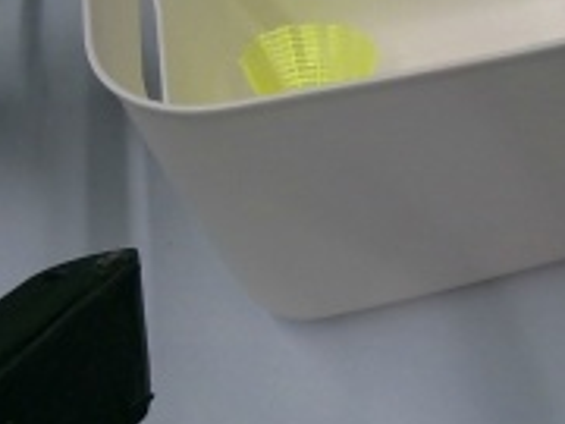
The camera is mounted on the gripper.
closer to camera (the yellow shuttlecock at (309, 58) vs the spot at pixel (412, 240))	The spot at pixel (412, 240)
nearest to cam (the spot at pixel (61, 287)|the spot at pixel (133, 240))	The spot at pixel (61, 287)
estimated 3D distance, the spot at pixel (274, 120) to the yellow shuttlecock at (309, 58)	14.0 cm
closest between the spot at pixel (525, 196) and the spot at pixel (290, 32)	The spot at pixel (525, 196)
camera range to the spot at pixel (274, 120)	17.6 cm
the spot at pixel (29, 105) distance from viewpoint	40.3 cm
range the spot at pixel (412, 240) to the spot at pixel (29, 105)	25.3 cm
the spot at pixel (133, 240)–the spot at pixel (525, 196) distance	19.1 cm
